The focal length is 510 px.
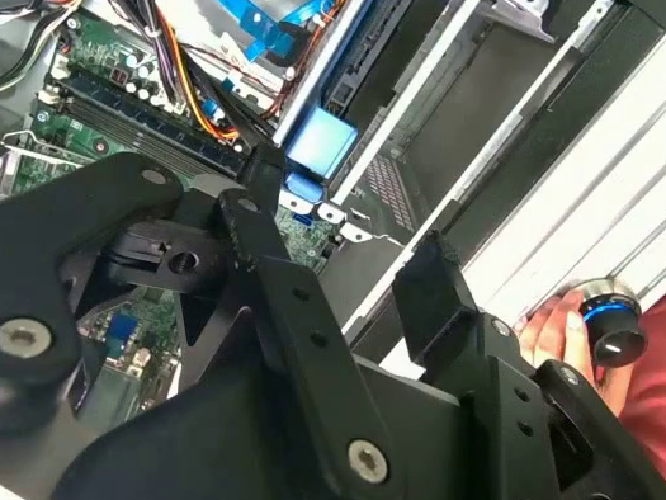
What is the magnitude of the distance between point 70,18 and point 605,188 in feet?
1.365

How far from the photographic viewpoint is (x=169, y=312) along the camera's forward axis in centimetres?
44.3

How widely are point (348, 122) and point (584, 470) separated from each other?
162 mm

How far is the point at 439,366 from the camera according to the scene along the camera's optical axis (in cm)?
11.6

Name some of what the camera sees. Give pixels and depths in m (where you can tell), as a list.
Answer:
- blue ring (600, 310)
- cage rails (409, 95): 0.215 m

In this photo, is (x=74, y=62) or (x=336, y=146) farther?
(x=74, y=62)

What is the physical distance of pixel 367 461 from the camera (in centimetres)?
6.4

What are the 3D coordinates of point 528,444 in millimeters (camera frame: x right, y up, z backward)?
(31, -31, -80)

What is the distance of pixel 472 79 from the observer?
32.4cm

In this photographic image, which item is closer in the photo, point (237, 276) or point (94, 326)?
point (237, 276)

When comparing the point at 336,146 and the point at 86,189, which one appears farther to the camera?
the point at 336,146

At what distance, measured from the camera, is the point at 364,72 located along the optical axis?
0.694ft

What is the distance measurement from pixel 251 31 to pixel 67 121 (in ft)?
0.792

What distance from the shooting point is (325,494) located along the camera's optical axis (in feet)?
0.192

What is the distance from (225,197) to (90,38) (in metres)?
0.288

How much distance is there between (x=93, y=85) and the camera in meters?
0.335

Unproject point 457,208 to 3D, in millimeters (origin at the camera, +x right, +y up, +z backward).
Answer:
(56, 19, -227)

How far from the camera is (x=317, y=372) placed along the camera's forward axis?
0.236 feet
